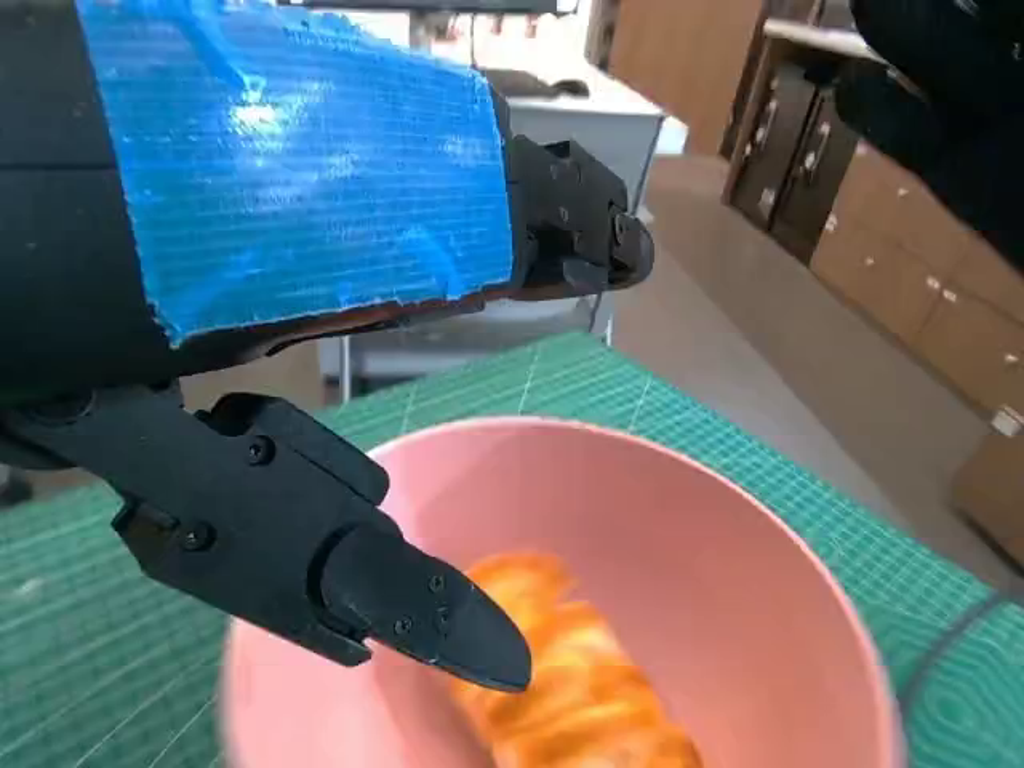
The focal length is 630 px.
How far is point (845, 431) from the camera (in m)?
1.681
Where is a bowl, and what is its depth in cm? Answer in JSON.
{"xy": [704, 544], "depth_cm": 25.3}
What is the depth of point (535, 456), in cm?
27.0
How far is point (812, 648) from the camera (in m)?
0.207
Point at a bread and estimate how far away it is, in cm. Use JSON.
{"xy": [578, 692], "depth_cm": 20.7}
